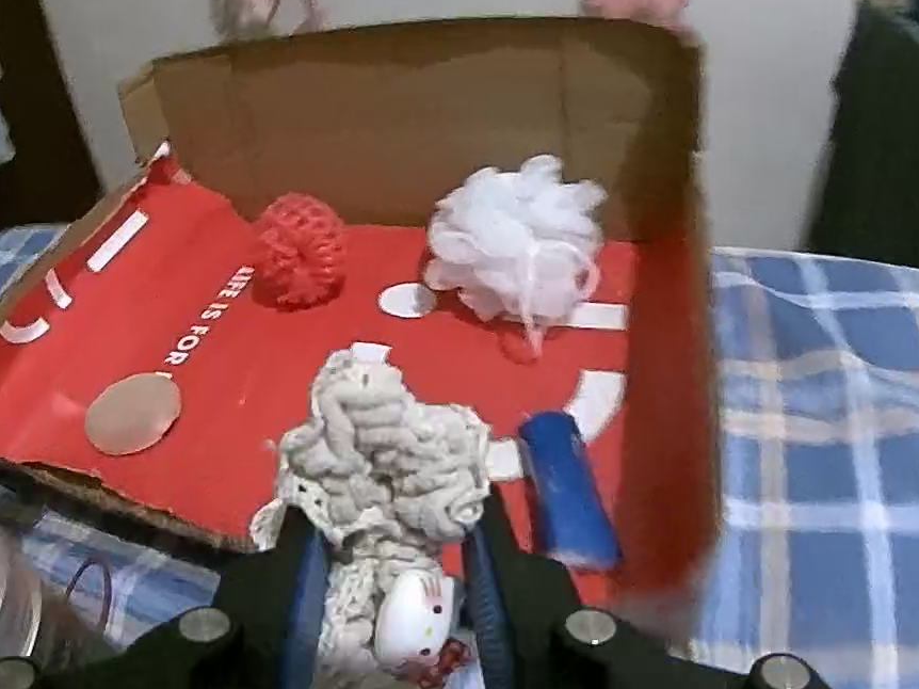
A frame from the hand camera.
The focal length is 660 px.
- I'm wondering whether the red knitted ball is less wide than 3 cm.
Options: No | Yes
- No
- Find the real distance, not the image one, between the blue roll at (571, 524) and the red knitted ball at (299, 230).
Options: 21 cm | 44 cm
- 21 cm
